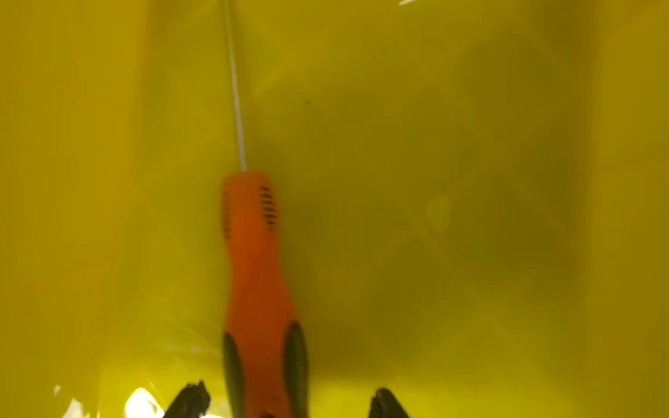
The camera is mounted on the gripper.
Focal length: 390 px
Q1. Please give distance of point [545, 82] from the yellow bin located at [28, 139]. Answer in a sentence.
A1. It comes to 152 millimetres.

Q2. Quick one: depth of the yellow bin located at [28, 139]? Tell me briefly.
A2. Roughly 78 millimetres.

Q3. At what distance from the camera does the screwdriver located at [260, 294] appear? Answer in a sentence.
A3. It's roughly 116 millimetres from the lens.

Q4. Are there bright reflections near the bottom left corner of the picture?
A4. Yes, there are bright white reflections near the bottom left corner.

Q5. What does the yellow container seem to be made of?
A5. Shiny plastic

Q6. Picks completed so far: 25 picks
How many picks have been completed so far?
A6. 25 picks have been completed so far.

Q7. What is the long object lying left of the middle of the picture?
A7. It is a screwdriver with an orange and black handle.

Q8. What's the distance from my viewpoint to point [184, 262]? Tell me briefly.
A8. About 127 millimetres.

